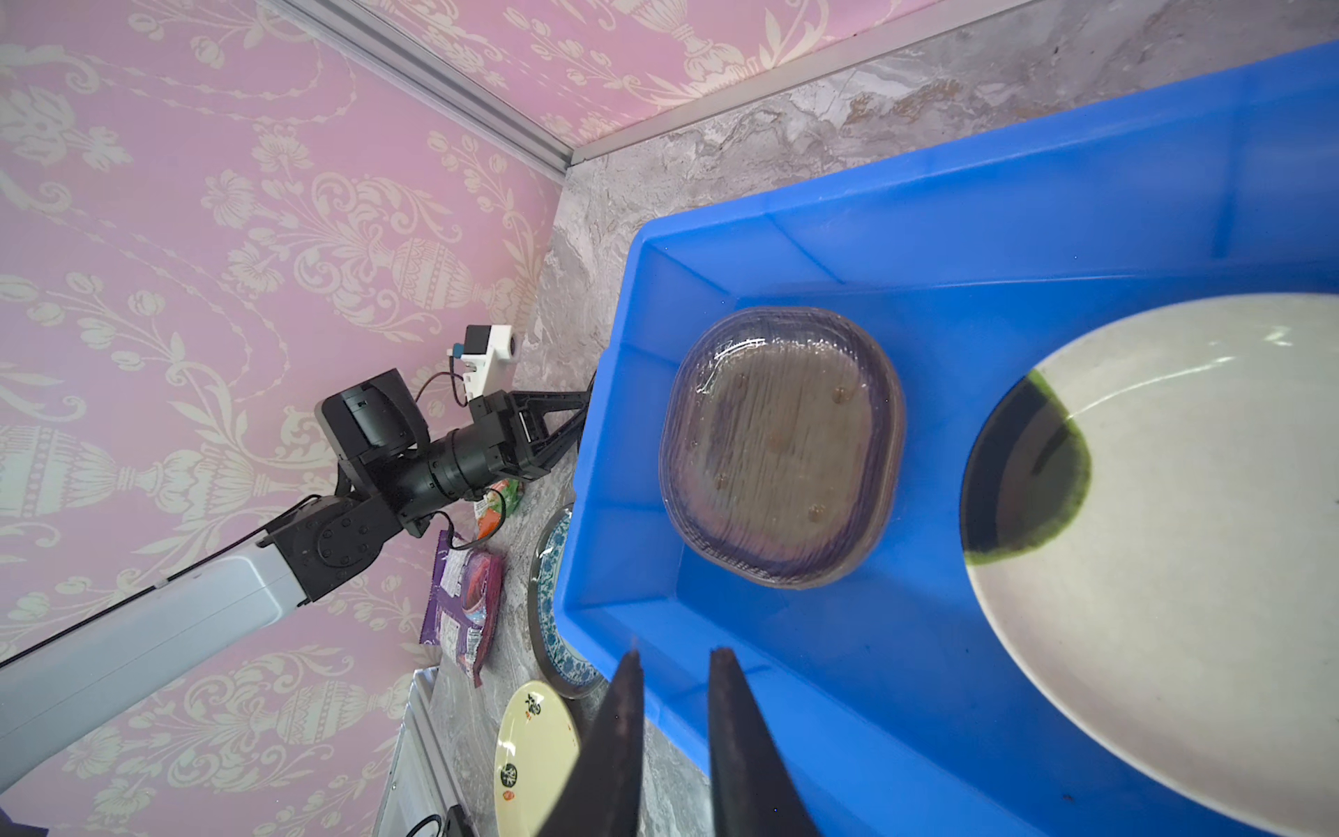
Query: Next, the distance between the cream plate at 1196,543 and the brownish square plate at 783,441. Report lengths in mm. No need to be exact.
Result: 167
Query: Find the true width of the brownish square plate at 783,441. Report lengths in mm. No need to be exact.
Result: 142
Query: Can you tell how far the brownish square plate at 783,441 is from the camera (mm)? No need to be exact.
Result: 280
